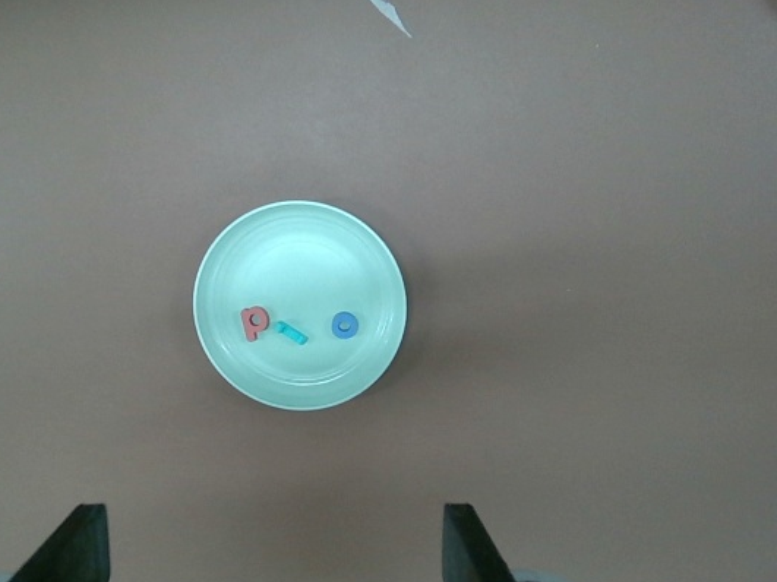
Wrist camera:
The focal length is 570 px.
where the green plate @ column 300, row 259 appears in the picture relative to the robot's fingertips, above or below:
above
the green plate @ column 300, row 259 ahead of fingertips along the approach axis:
37.8 centimeters
